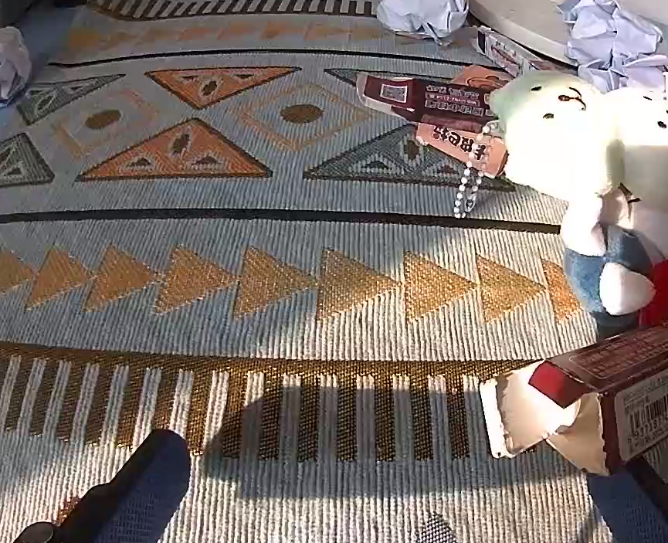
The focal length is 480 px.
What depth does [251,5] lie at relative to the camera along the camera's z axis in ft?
0.961

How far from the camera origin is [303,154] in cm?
19.3

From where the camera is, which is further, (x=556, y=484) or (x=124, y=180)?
(x=124, y=180)

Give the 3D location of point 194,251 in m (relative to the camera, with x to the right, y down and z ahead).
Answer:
(-0.049, -0.007, 0.161)

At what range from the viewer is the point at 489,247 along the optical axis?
16.8 cm

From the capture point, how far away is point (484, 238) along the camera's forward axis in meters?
0.170

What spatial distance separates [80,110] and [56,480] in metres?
0.184

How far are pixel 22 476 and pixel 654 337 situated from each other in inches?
7.04

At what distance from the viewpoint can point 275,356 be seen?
139mm

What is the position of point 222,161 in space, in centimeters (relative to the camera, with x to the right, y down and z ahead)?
(-4.7, -4.5, 18.9)

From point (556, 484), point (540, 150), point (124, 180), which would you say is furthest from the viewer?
point (124, 180)

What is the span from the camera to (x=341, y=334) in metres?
0.144

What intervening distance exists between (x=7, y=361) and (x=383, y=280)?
0.133 metres

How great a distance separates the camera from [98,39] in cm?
26.3

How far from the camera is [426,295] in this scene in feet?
0.505

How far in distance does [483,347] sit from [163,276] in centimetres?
10.8

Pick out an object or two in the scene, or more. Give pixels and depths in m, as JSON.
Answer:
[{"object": "patterned woven mat", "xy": [235, 275], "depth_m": 0.156}]

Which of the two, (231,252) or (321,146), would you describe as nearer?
(231,252)
